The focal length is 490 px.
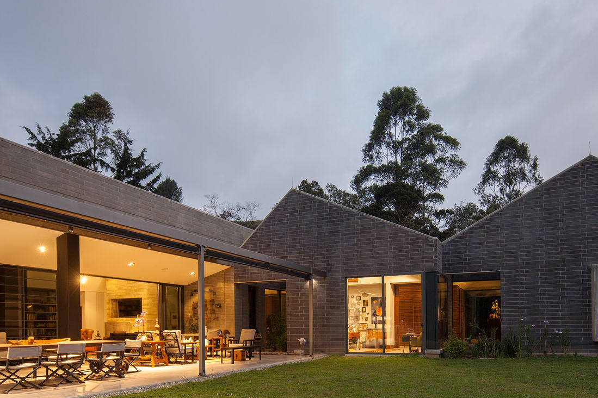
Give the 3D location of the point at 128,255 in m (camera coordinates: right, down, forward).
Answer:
(-4.60, 1.56, 13.64)

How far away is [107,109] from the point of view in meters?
34.7

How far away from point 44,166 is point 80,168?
93cm

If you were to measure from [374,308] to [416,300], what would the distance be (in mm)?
1235

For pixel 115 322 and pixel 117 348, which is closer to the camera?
pixel 117 348

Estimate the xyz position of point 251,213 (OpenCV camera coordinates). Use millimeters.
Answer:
(-4049, 1341, 43018)

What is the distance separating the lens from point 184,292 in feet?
58.1

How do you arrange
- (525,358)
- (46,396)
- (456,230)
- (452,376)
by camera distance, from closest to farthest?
(46,396), (452,376), (525,358), (456,230)

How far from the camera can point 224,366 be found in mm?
11138

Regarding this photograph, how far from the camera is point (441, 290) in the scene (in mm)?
13159

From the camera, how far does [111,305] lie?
56.5 ft

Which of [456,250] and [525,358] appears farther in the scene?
[456,250]

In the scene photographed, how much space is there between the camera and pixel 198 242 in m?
9.33

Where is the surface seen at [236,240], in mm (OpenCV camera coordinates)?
(-2165, 1457, 17332)

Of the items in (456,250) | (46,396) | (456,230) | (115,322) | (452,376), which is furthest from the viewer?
(456,230)

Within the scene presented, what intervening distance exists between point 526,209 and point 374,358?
5666 mm

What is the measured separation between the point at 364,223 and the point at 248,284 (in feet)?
15.0

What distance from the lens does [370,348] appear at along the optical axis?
525 inches

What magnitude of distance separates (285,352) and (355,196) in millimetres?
19088

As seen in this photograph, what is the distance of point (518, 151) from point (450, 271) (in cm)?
2174

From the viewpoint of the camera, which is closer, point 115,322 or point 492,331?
point 492,331

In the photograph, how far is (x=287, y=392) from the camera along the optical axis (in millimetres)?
7195

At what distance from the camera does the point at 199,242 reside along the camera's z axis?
934 cm
